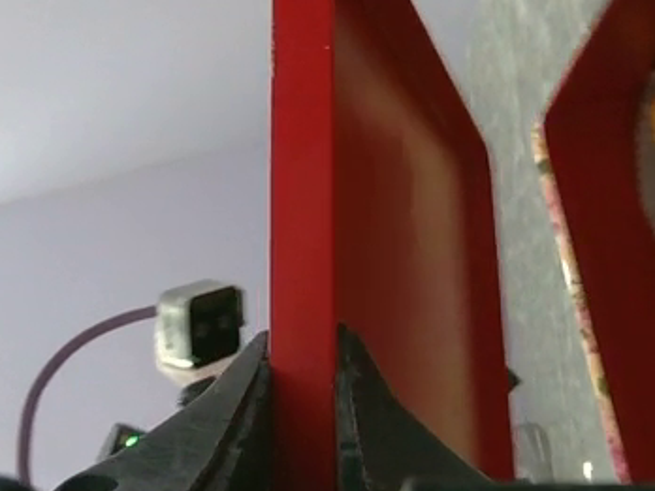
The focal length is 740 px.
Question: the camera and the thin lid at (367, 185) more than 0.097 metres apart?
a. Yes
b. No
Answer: a

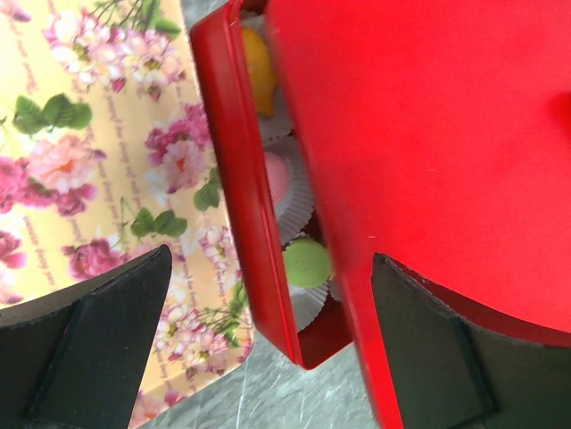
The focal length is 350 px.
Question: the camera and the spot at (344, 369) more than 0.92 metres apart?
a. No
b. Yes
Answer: a

